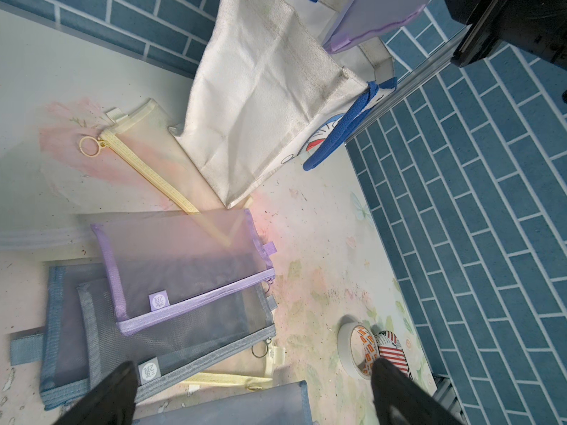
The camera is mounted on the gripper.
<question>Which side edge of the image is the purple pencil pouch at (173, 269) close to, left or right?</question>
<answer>left</answer>
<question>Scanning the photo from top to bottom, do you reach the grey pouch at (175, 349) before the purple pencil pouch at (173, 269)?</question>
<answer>no</answer>
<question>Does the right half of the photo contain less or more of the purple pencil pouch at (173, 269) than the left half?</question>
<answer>less</answer>
